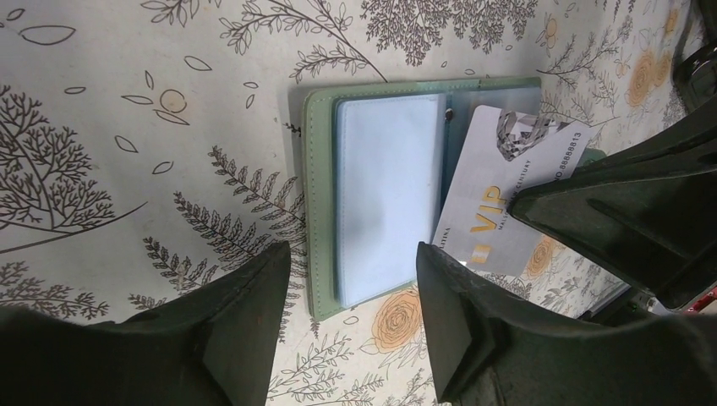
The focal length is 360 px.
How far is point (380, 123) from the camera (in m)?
0.150
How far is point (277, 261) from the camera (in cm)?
12.4
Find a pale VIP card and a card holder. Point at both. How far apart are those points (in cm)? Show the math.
Pale VIP card: pixel (523, 148), depth ≈ 16.5 cm
Card holder: pixel (367, 165), depth ≈ 15.2 cm
Difference across the image ≈ 7.2 cm
Depth difference = 16.5 - 15.2 = 1.3 cm
Distance = √(difference across the image² + depth difference²) = √(7.2² + 1.3²) = 7.3 cm
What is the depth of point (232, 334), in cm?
8.1
